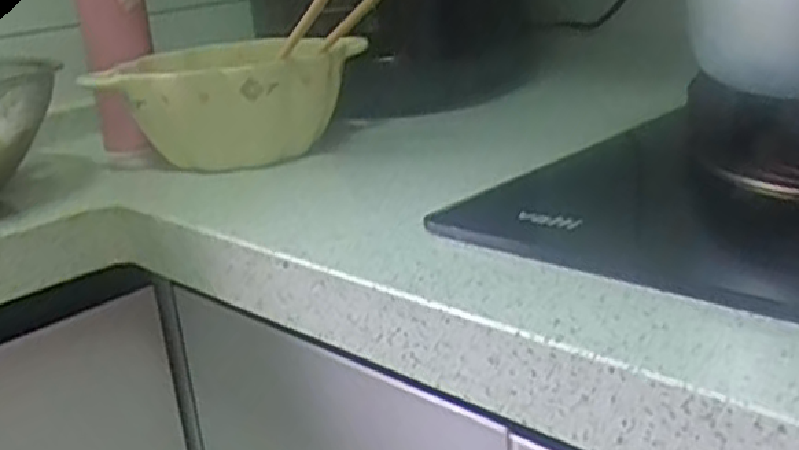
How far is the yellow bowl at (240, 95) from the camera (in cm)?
69.9
